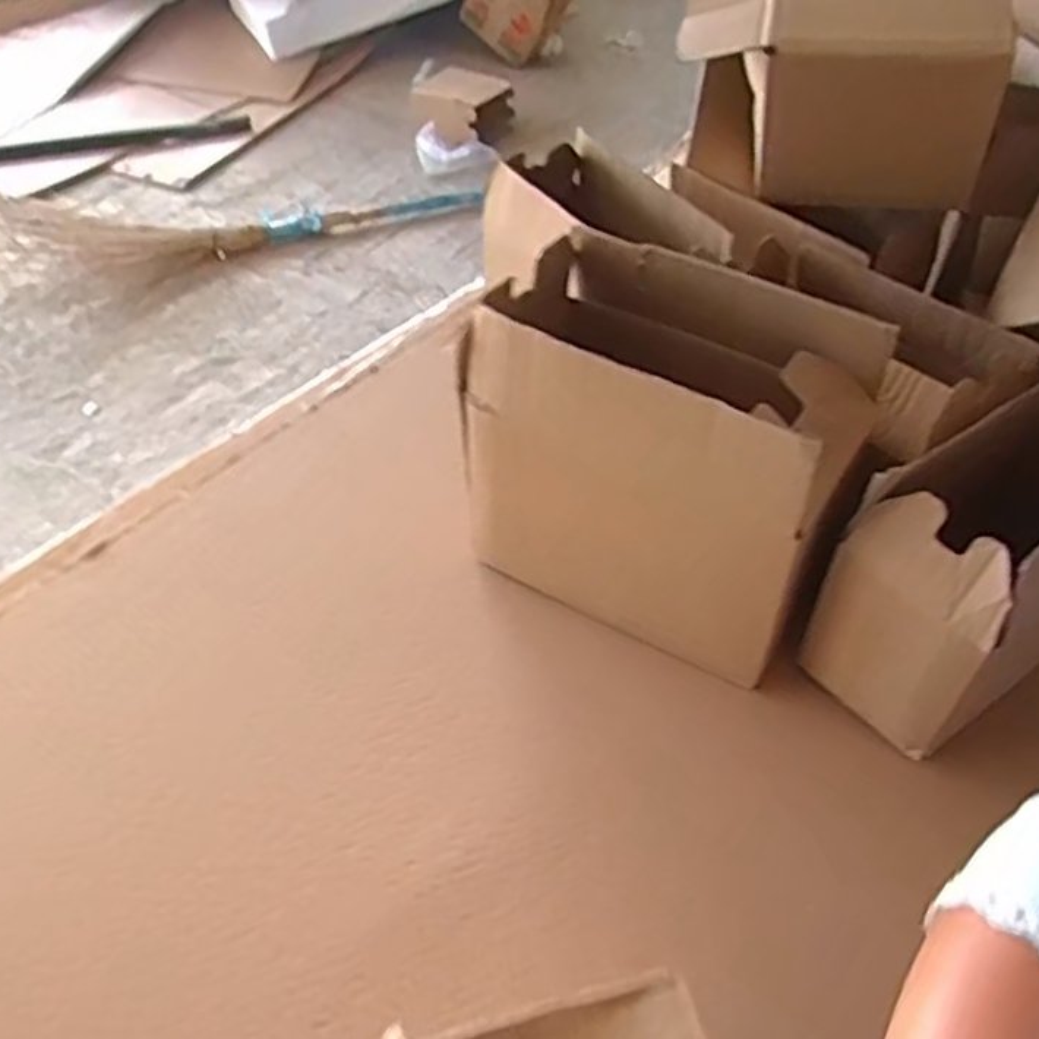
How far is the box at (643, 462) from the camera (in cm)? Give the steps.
Opposite edges: (463, 334), (843, 511)
Actual size ~ 28.0 cm
Size in pixels = sqrt((843 - 463)**2 + (511 - 334)**2) = 419 px
Focal length ~ 960 px
Distance from the camera = focal length * actual size / size in pixels = 960 * 28.0 / 419 = 64.2 cm
